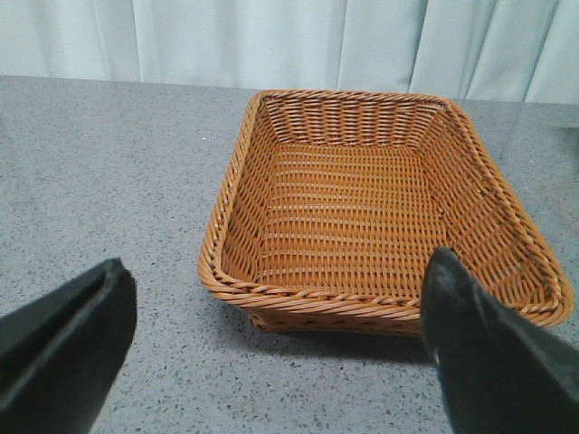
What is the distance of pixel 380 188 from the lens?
468 mm

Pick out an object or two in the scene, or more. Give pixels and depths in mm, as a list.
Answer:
- brown wicker basket (362, 297): 269 mm

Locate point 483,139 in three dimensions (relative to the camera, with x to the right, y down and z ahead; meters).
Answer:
(0.260, -0.077, 0.602)

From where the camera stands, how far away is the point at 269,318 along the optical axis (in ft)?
0.992

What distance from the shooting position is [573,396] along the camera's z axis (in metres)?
0.062

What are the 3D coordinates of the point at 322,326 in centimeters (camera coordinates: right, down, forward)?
(2.3, 9.1, 31.1)

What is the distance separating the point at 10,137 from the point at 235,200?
0.363 metres

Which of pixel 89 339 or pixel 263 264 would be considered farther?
pixel 263 264

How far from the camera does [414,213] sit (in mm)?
433

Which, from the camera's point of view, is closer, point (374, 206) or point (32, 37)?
point (374, 206)

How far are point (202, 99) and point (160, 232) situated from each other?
1.041 ft

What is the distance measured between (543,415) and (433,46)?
2.198 feet

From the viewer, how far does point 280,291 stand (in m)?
0.269

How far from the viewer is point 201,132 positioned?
0.582 m

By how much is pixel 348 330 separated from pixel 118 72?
57.7 cm

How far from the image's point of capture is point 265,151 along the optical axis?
0.487 m

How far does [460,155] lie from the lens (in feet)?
1.470

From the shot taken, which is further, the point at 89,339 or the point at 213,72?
the point at 213,72
